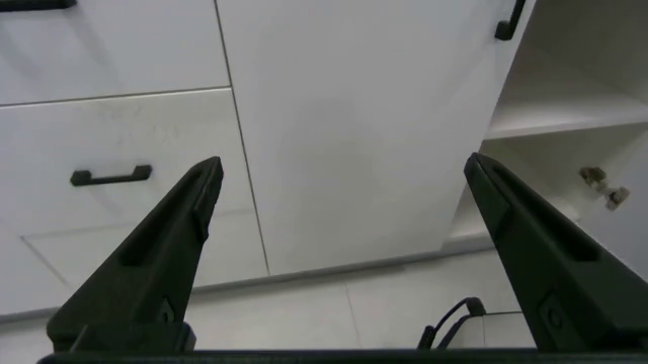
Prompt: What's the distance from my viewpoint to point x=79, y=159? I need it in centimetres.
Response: 45.0 cm

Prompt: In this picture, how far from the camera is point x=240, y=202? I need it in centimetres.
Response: 55.4 cm

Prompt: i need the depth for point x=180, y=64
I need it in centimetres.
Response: 39.5 cm

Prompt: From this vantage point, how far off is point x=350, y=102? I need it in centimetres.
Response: 46.8 cm

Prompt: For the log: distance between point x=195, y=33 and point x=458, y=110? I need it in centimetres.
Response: 38.4 cm

